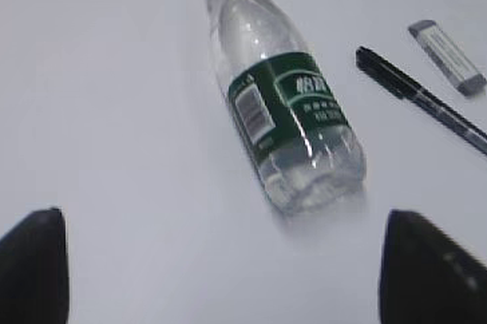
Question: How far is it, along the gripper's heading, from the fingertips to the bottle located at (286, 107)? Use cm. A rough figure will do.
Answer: 22 centimetres

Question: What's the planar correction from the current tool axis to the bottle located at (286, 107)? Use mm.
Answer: 38 millimetres right, then 62 millimetres down

